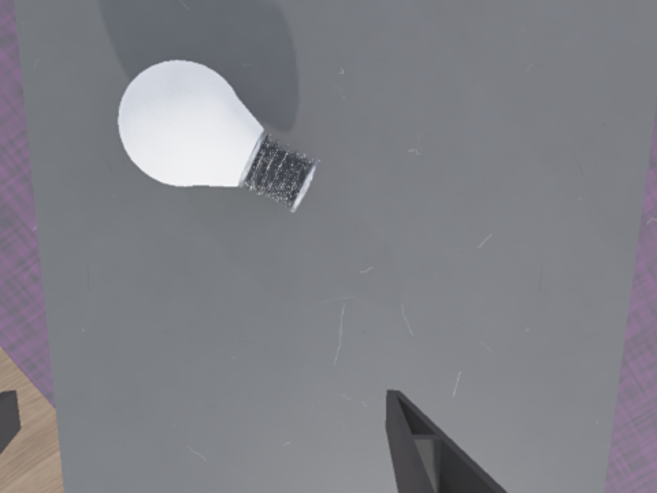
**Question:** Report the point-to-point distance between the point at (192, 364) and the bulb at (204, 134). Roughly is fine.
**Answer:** Roughly 123mm

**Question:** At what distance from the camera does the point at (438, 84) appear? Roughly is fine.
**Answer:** Roughly 248mm

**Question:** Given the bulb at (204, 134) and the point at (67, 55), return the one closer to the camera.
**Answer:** The bulb at (204, 134)

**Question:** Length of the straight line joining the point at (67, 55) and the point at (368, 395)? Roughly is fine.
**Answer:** Roughly 212mm

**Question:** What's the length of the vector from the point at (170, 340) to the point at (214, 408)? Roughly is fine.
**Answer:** Roughly 42mm

